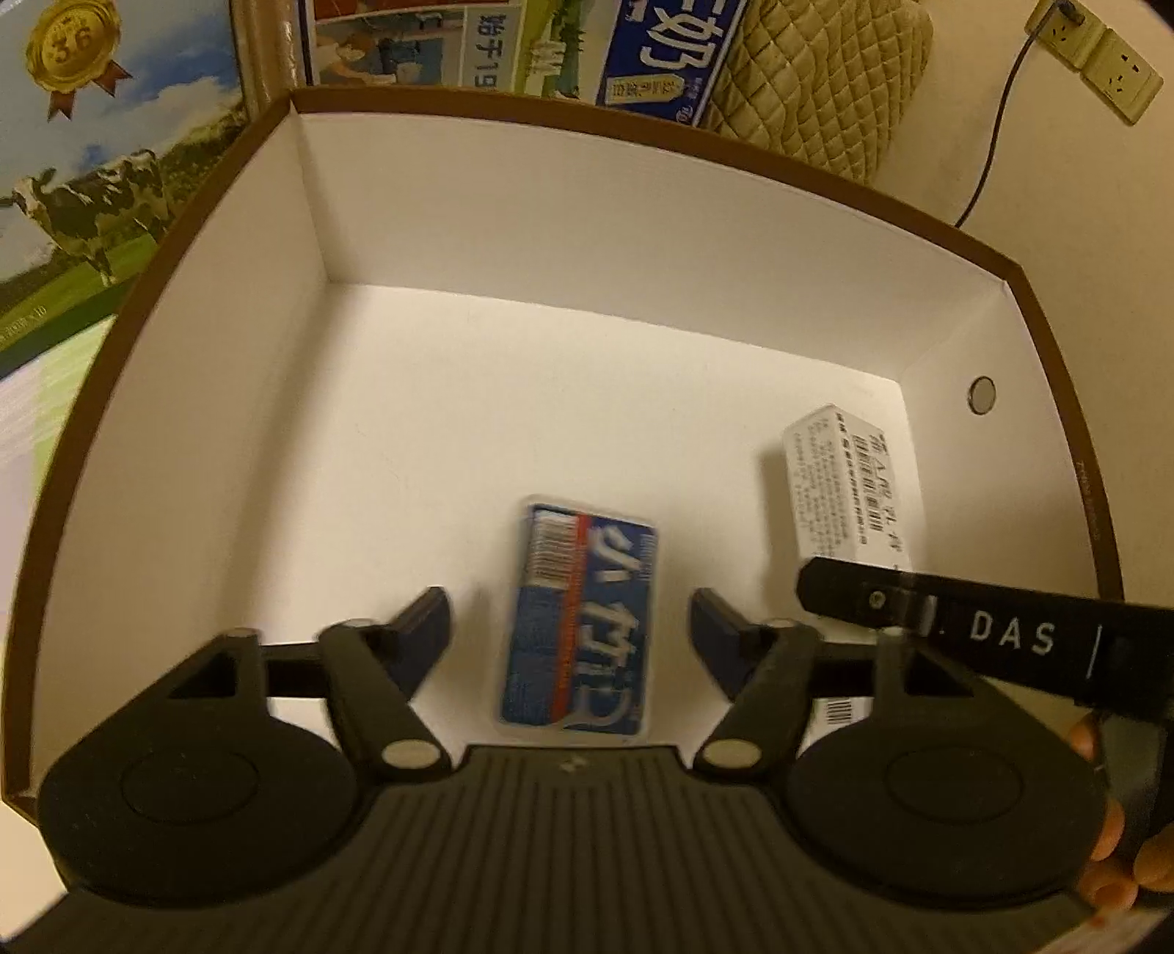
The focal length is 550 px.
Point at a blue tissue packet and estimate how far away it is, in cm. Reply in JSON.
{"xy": [579, 616], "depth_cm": 17.8}
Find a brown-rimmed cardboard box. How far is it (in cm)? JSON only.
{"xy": [219, 410], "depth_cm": 16.6}
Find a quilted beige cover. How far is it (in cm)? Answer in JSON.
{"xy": [815, 74], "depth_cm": 39.9}
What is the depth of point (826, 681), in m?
0.085
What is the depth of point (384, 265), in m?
0.245
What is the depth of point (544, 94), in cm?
29.6
